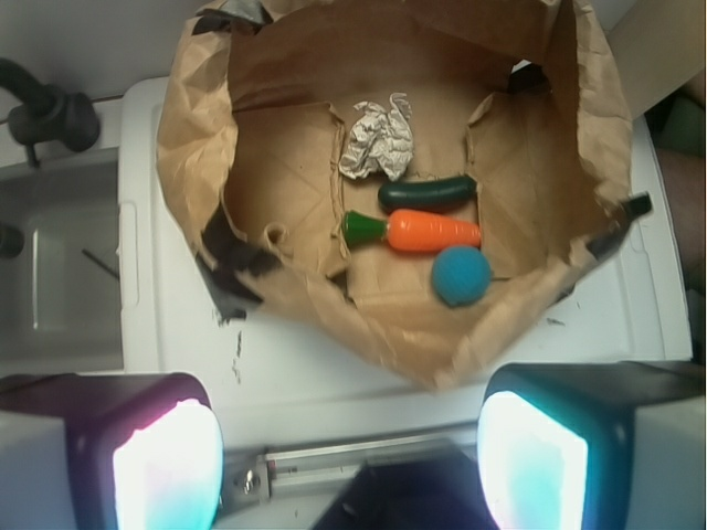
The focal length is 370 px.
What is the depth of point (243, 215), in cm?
27.1
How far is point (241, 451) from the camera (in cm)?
25.1
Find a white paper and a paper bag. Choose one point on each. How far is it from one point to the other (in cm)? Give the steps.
White paper: at (379, 146), depth ≈ 25.1 cm
Paper bag: at (259, 115), depth ≈ 27.6 cm
Gap in the image plane ≈ 9.5 cm
Depth gap = 27.6 − 25.1 = 2.5 cm
Distance = √(gap in the image plane² + depth gap²) = √(9.5² + 2.5²) = 9.8 cm
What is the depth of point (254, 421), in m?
0.25
